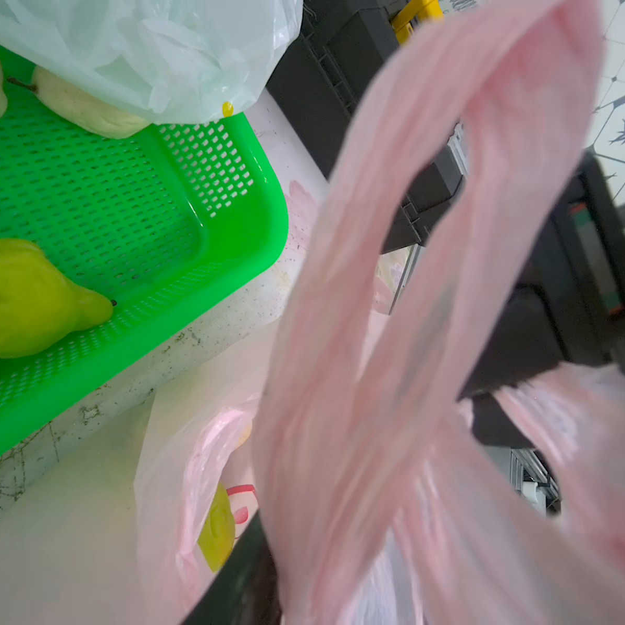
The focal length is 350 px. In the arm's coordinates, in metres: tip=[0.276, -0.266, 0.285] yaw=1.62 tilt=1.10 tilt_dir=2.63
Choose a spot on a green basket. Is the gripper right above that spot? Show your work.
Green basket: pixel (156, 213)
Where the gripper would land: (352, 502)
Offset right in the picture ≈ -0.003 m
Offset up in the picture ≈ 0.217 m
Picture right, in the arm's axes = (cos(yaw), sin(yaw)) = (cos(1.62), sin(1.62)) = (-0.049, 0.999)
Picture up, in the arm's axes = (-sin(yaw), cos(yaw)) = (-0.999, -0.049)
Move = offset right × picture right + offset up × picture up = -0.003 × (-0.049, 0.999) + 0.217 × (-0.999, -0.049) = (-0.217, -0.014) m
Goal = tip + move = (0.276, -0.266) + (-0.217, -0.014) = (0.059, -0.280) m
Distance to move = √((-0.217)² + (-0.014)²) = 0.217 m
Lined up (within 0.02 m)? 0.217 ≥ 0.02, so no
